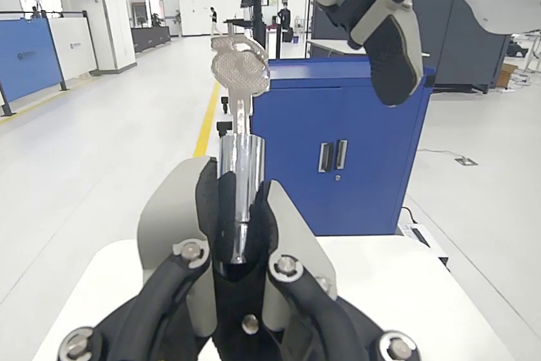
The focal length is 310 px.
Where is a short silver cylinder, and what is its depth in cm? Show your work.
Location: (241, 152)
Edges: (239, 263), (242, 136)
Apparent size = sqrt((242 - 239)^2 + (263 - 136)^2) = 127 px
Actual size ≈ 4.9 cm
Depth = focal length * actual size / apparent size = 310 * 4.9 / 127 = 12.0 cm
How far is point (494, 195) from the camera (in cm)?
188.0
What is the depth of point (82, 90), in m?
4.934
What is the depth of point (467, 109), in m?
3.566
